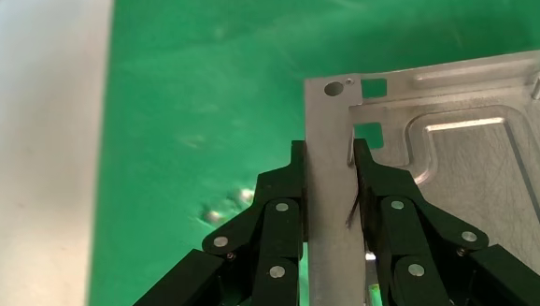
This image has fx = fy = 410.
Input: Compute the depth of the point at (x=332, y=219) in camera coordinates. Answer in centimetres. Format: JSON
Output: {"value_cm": 14.1}
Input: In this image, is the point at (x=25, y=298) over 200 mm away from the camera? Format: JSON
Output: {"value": true}
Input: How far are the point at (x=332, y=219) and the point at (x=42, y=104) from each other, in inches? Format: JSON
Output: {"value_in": 17.1}
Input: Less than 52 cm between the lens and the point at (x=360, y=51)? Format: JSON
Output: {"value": true}
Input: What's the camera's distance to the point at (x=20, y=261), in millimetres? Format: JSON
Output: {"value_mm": 415}
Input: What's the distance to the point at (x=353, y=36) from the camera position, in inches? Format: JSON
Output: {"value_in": 9.2}
